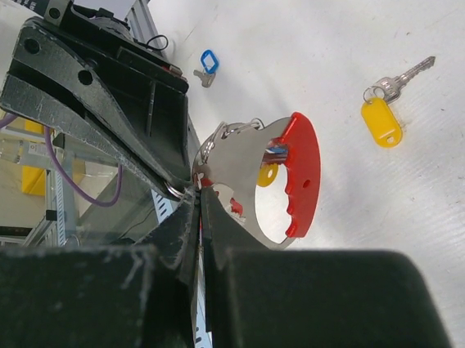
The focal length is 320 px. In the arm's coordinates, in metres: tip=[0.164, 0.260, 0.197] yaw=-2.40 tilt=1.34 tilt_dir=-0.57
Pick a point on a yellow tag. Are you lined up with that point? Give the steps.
Yellow tag: pixel (381, 123)
Going straight down, the gripper lands at: (249, 201)
Gap right in the picture ≈ 0.034 m
Gap up in the picture ≈ 0.081 m
Picture right, in the arm's axes = (cos(yaw), sin(yaw)) = (cos(-2.40), sin(-2.40)) = (-0.737, -0.675)
Picture up, in the arm's axes = (-sin(yaw), cos(yaw)) = (0.675, -0.737)
Move = gap right · picture right + gap up · picture up = 0.034 · (-0.737, -0.675) + 0.081 · (0.675, -0.737) = (0.030, -0.083) m
New position = tip + move = (0.164, 0.260) + (0.030, -0.083) = (0.194, 0.177) m
Distance to move = √(0.030² + (-0.083)²) = 0.088 m
Lined up (within 0.02 m)? 0.088 ≥ 0.02, so no
